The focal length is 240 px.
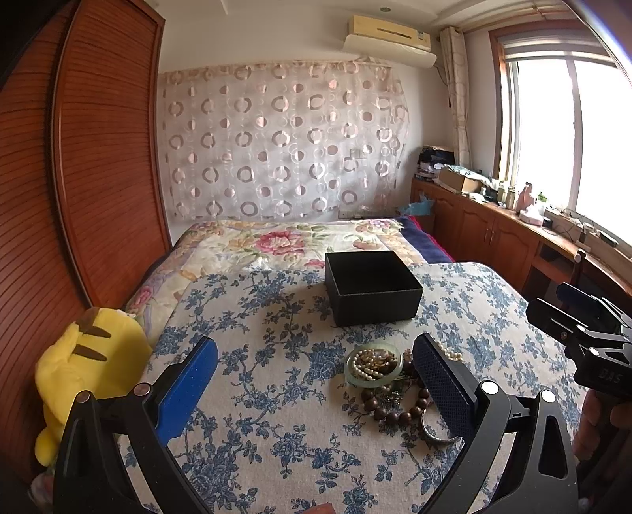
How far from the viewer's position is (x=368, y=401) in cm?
22.7

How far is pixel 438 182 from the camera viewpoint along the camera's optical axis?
1.836 meters

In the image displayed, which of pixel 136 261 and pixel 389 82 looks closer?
pixel 136 261

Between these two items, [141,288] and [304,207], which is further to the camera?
[304,207]

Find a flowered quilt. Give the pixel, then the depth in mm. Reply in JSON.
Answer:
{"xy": [284, 241], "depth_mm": 1305}

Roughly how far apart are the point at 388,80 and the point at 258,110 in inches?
48.15

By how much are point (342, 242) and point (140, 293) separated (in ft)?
3.302

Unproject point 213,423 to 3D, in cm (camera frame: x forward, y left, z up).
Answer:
(20.3, 10.8, -16.3)

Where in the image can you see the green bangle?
(373,364)

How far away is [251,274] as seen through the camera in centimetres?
45.8

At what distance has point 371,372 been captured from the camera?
255 mm

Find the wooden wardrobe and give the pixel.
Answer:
[99,166]

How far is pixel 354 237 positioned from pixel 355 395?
117.9 centimetres

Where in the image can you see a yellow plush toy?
(85, 368)

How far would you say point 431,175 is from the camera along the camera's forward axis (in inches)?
77.34

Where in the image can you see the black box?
(373, 293)

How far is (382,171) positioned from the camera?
2.093m

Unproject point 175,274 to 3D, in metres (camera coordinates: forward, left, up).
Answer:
(0.848, 0.551, -0.021)

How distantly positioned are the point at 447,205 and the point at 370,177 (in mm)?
766

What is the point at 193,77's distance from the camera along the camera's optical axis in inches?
56.36

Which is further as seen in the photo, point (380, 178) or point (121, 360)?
point (380, 178)

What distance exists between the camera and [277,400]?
0.237m
